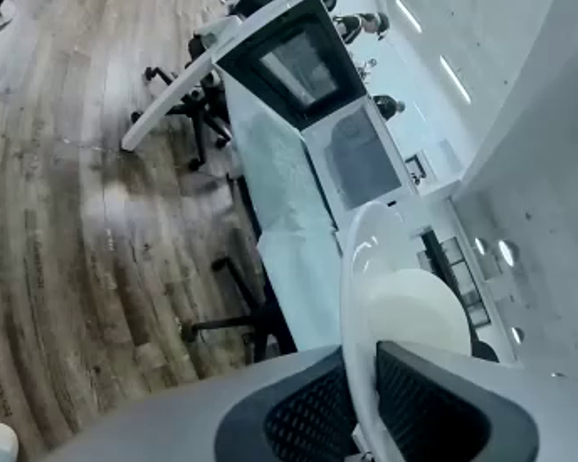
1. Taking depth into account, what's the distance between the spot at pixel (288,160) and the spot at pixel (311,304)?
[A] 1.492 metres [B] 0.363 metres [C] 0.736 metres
[B] 0.363 metres
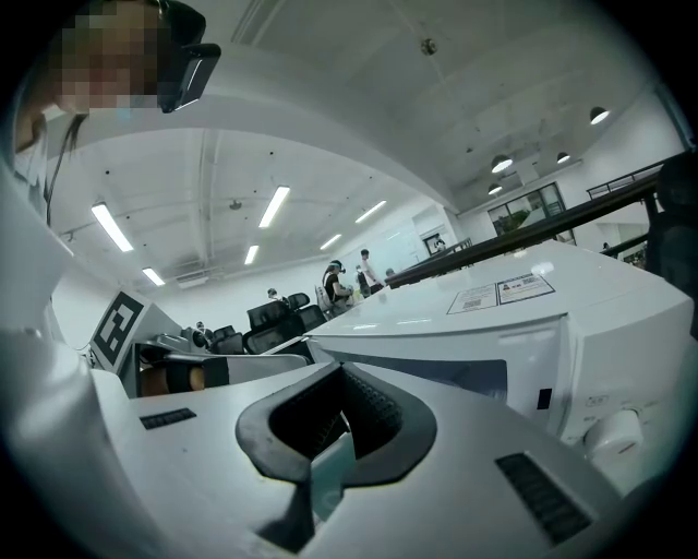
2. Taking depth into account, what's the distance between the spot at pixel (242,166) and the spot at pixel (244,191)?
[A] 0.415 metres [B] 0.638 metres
[B] 0.638 metres
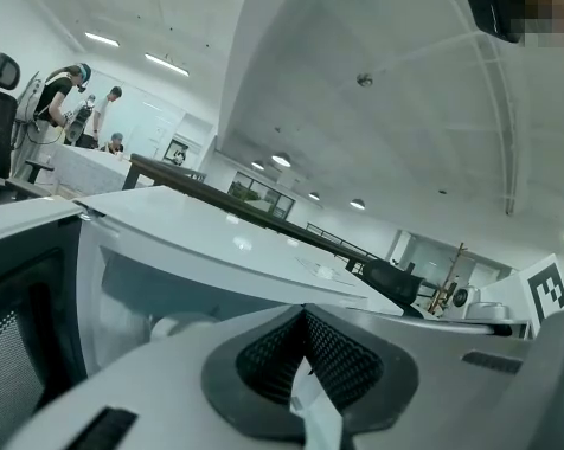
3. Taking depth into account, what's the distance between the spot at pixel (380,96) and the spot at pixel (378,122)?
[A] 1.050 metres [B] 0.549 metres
[B] 0.549 metres
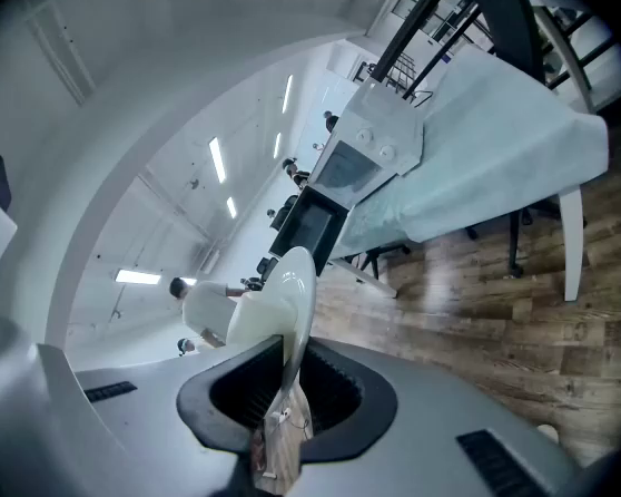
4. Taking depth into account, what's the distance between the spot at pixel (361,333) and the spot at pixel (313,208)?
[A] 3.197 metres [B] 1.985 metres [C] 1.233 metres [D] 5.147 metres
[C] 1.233 metres
